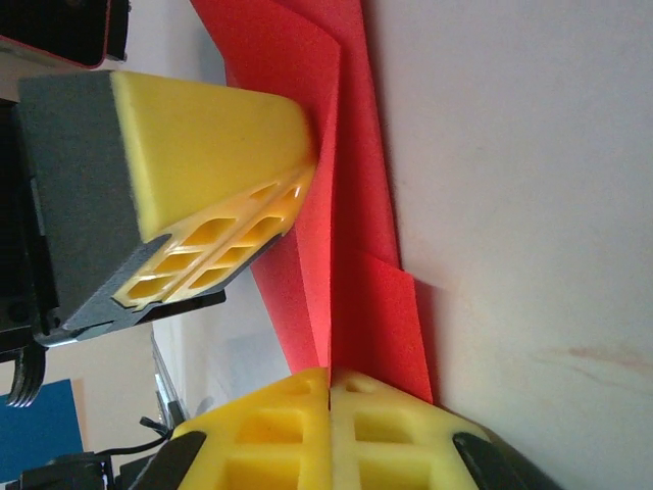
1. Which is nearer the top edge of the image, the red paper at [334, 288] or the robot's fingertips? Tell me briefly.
The red paper at [334, 288] is nearer the top of the image than the robot's fingertips.
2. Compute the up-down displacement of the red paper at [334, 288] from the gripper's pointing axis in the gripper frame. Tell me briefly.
Around 2.3 cm up, I think.
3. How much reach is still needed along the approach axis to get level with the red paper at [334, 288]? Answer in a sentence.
The red paper at [334, 288] is 0.8 cm ahead.
